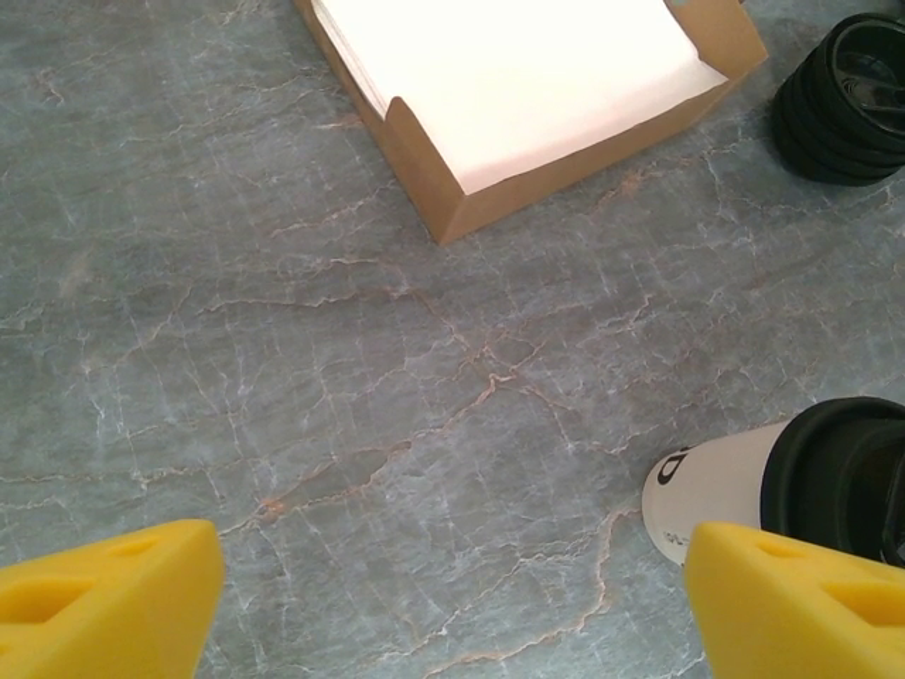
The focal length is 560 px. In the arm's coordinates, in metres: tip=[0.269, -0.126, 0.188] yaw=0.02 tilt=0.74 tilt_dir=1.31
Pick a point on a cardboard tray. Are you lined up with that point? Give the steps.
Cardboard tray: pixel (724, 36)
Spot straight below the gripper: (364, 509)
Gap right in the image ≈ 0.198 m
Gap up in the image ≈ 0.263 m
Image right, in the arm's axes = (cos(yaw), sin(yaw)) = (cos(0.02), sin(0.02)) = (1.000, 0.020)
Image up, in the arm's axes = (-sin(yaw), cos(yaw)) = (-0.020, 1.000)
Move = gap right × image right + gap up × image up = 0.198 × (1.000, 0.020) + 0.263 × (-0.020, 1.000) = (0.193, 0.267) m
Target = tip + move = (0.269, -0.126) + (0.193, 0.267) = (0.462, 0.141) m
Length of the move = √(0.193² + 0.267²) = 0.329 m
Lined up (within 0.02 m)? 0.329 ≥ 0.02, so no
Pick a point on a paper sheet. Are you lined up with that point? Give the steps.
Paper sheet: pixel (514, 84)
Spot straight below the gripper: (364, 509)
Gap right in the image ≈ 0.071 m
Gap up in the image ≈ 0.221 m
Image right, in the arm's axes = (cos(yaw), sin(yaw)) = (cos(0.02), sin(0.02)) = (1.000, 0.020)
Image up, in the arm's axes = (-sin(yaw), cos(yaw)) = (-0.020, 1.000)
Move = gap right × image right + gap up × image up = 0.071 × (1.000, 0.020) + 0.221 × (-0.020, 1.000) = (0.067, 0.222) m
Target = tip + move = (0.269, -0.126) + (0.067, 0.222) = (0.336, 0.096) m
Length of the move = √(0.067² + 0.222²) = 0.232 m
Lined up (within 0.02 m)? 0.232 ≥ 0.02, so no
